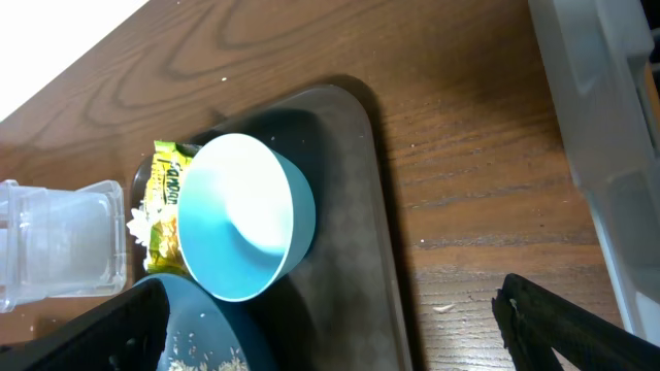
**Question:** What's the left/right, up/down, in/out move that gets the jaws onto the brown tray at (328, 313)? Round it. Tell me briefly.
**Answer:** Looks like 0 cm to the right, 12 cm down and 11 cm forward.

